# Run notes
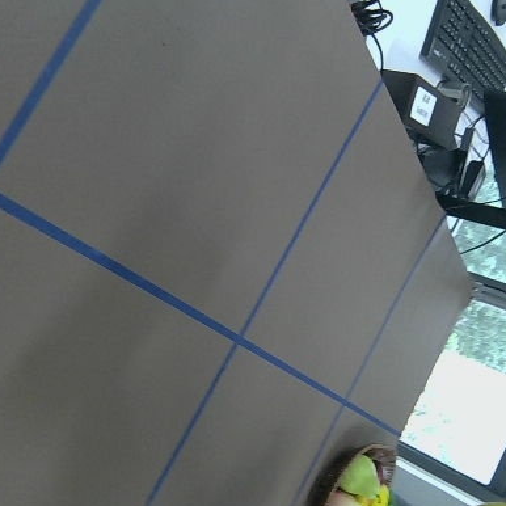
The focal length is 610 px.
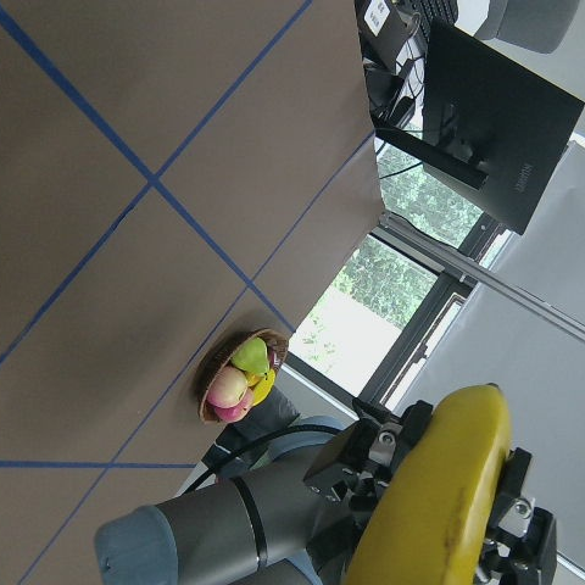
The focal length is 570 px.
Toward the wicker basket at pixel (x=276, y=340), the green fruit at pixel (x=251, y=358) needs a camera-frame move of 2.0 cm right, 2.2 cm up and 16.4 cm forward.
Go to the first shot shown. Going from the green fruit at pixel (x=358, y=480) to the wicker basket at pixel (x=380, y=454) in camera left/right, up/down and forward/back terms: 6.3 cm right, 0.9 cm up and 13.2 cm forward.
